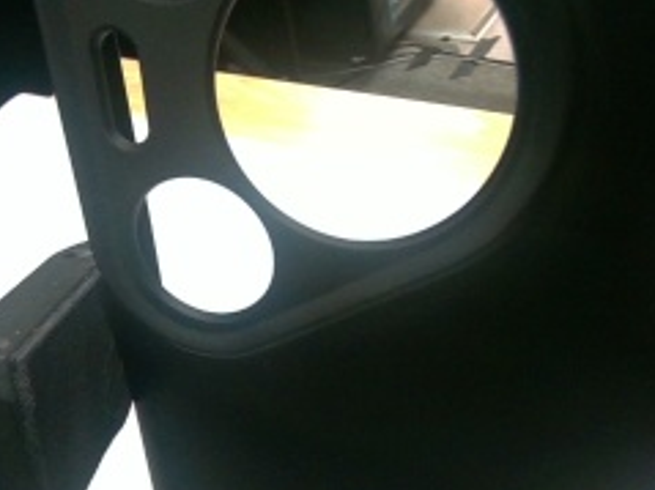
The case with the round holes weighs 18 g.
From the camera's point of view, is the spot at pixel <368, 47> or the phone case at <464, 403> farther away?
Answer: The spot at pixel <368, 47>.
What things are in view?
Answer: A dark panel with cutouts like a phone case, a dark gripper finger at the left, and a brightly lit surface behind them.
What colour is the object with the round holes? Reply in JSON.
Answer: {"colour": "black"}
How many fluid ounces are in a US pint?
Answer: There are 16 US fluid ounces in a US pint.
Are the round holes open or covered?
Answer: The round holes are open, and the background shows through them.
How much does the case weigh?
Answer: The case weighs 18 g.
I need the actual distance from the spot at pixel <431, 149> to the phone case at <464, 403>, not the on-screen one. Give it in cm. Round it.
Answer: 39 cm.
